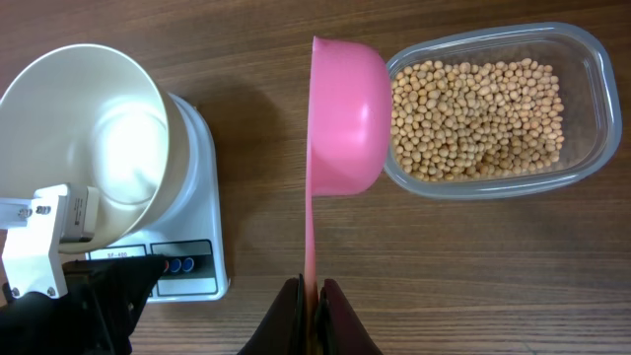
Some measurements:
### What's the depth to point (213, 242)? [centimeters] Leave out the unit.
31.0

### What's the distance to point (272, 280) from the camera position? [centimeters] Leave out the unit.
31.9

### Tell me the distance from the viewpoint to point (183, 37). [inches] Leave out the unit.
14.1

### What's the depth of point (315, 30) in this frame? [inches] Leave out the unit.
13.0

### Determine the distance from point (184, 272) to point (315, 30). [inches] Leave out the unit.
11.0

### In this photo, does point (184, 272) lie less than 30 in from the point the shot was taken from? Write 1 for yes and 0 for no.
1

